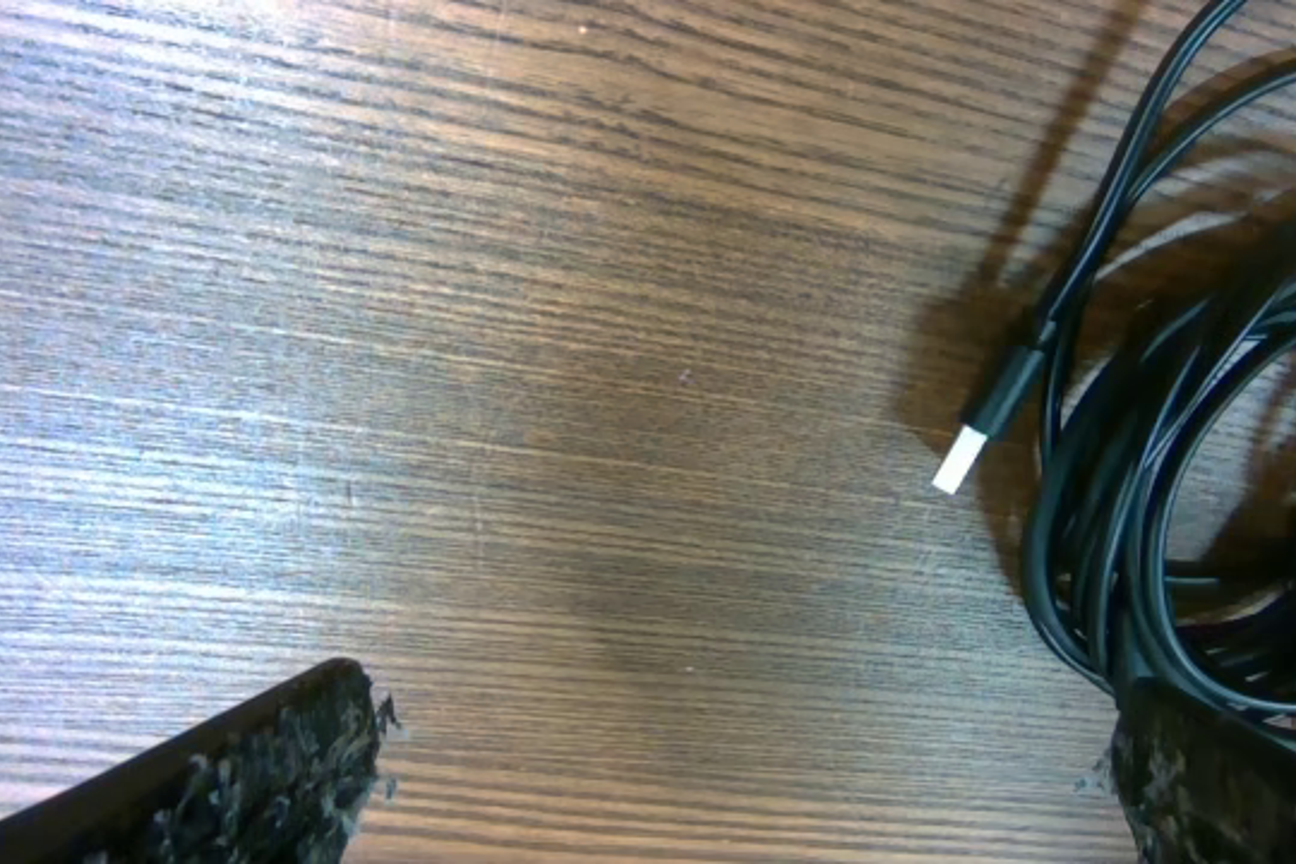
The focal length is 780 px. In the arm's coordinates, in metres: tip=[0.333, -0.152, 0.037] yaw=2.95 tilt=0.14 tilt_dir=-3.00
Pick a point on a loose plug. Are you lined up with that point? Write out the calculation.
Loose plug: at (990, 426)
Where the gripper would land: (714, 510)
Offset right in the image ≈ 0.048 m
Offset up in the image ≈ 0.016 m
Image right, in the arm's axes = (cos(yaw), sin(yaw)) = (cos(2.95), sin(2.95)) = (-0.982, 0.190)
Image up, in the arm's axes = (-sin(yaw), cos(yaw)) = (-0.190, -0.982)
Move = offset right · image right + offset up · image up = 0.048 · (-0.982, 0.190) + 0.016 · (-0.190, -0.982) = (-0.050, -0.007) m
New position = tip + move = (0.333, -0.152) + (-0.050, -0.007) = (0.283, -0.159) m
Distance to move = √((-0.050)² + (-0.007)²) = 0.050 m
Lined up (within 0.02 m)? 0.050 ≥ 0.02, so no
